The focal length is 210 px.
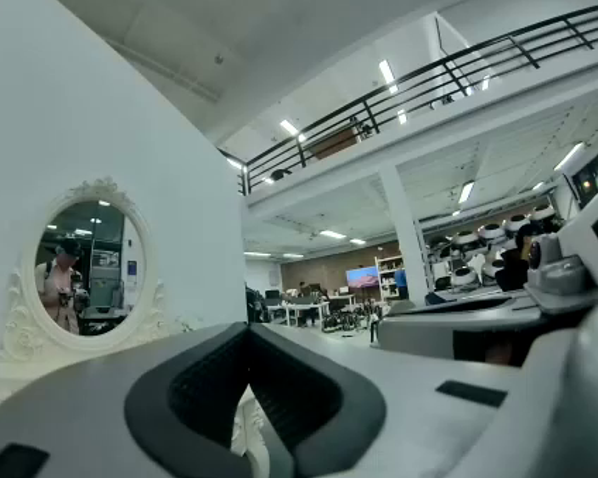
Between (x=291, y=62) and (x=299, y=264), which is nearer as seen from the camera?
(x=291, y=62)

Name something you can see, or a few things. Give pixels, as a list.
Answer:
- carved table leg (253, 458)

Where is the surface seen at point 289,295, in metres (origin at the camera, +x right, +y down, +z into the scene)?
(-0.233, 1.624, 6.117)

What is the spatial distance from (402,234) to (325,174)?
1.369m

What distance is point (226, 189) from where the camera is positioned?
140.6 centimetres

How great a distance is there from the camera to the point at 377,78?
430.2cm

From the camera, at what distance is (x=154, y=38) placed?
237.9 cm

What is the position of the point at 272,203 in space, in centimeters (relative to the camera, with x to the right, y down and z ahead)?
(-44.2, -61.2, 364.7)

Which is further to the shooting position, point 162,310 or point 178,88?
point 178,88

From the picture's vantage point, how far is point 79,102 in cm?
54.2

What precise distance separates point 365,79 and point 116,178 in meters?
5.567

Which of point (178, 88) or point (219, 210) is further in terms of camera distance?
point (178, 88)

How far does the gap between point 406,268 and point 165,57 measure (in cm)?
553.3

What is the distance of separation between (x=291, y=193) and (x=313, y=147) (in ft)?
2.874

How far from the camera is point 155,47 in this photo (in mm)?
2541

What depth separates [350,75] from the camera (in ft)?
13.632

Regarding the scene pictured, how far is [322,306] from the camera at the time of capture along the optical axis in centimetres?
622.1

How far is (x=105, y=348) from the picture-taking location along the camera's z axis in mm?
548
